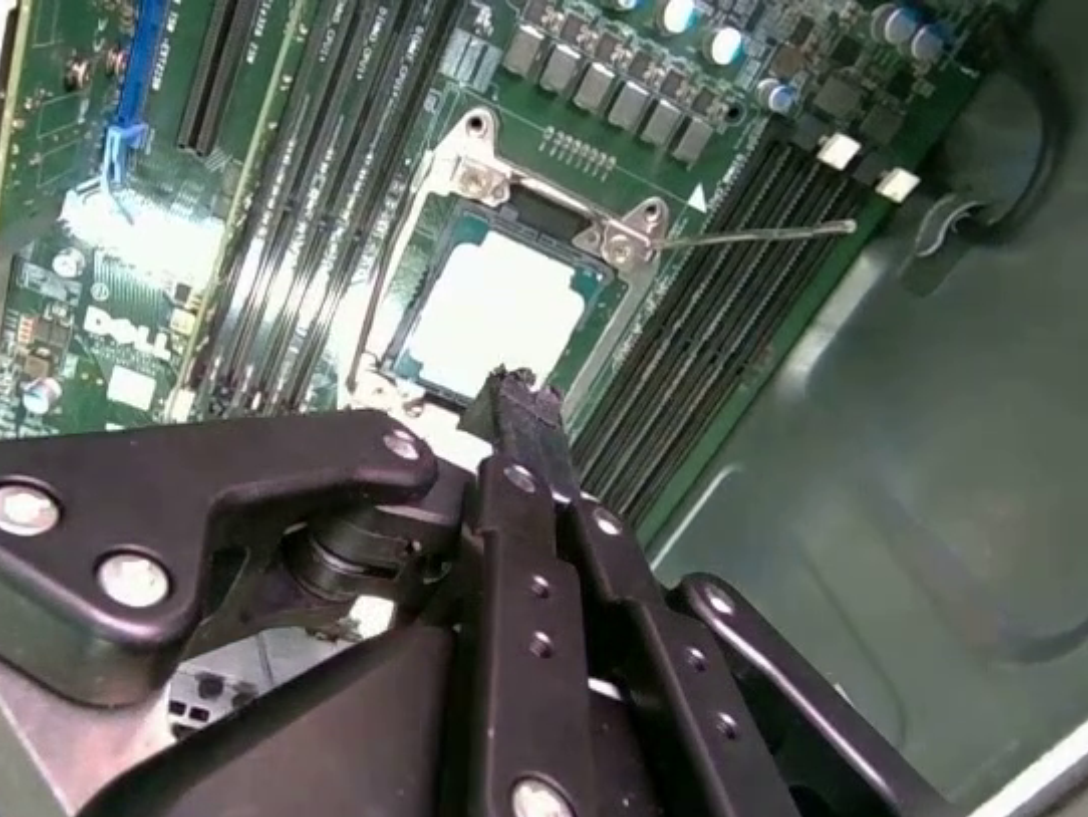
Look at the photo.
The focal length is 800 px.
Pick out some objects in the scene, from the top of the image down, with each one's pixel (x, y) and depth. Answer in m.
1. black RAM slot: [231, 27]; 0.196 m
2. cylindrical capacitor: [723, 45]; 0.198 m
3. cylindrical capacitor: [928, 45]; 0.200 m
4. black cable: [1012, 51]; 0.204 m
5. cylindrical capacitor: [773, 95]; 0.203 m
6. blue connector slot: [127, 131]; 0.201 m
7. cylindrical capacitor: [69, 263]; 0.226 m
8. black RAM slot: [727, 304]; 0.240 m
9. cylindrical capacitor: [41, 396]; 0.246 m

